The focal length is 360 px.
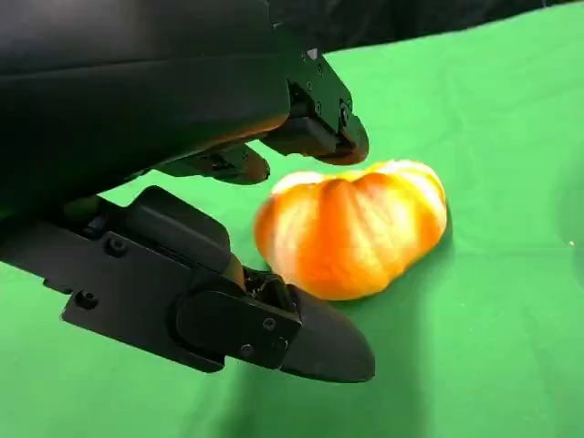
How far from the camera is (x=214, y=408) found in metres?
0.169

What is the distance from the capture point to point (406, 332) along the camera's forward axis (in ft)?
0.549

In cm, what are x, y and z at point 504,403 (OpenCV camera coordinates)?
(7.8, 6.9, 13.4)

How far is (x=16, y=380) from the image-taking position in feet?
0.724

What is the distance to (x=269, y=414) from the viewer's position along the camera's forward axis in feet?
0.520

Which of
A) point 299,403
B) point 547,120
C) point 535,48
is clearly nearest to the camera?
point 299,403

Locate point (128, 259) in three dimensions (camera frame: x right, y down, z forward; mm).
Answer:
(-37, 9, 79)

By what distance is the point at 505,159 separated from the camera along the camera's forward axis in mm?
233

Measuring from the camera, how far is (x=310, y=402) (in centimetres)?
15.7

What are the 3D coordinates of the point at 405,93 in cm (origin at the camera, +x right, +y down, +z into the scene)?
(10.2, -12.0, 33.7)

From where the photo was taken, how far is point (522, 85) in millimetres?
290

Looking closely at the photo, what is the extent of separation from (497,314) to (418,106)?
211mm

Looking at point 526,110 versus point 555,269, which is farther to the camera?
point 526,110

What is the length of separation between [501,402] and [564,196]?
0.411ft

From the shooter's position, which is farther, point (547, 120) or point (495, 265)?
point (547, 120)

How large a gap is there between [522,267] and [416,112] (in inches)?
7.03

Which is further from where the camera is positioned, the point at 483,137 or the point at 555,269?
the point at 483,137

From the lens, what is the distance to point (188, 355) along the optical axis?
88 millimetres

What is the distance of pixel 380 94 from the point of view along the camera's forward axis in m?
0.351

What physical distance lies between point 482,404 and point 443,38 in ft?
1.255

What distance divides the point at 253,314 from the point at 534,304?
0.447ft

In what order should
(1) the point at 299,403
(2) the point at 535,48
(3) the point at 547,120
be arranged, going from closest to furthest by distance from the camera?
(1) the point at 299,403 → (3) the point at 547,120 → (2) the point at 535,48

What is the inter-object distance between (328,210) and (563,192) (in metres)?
0.138
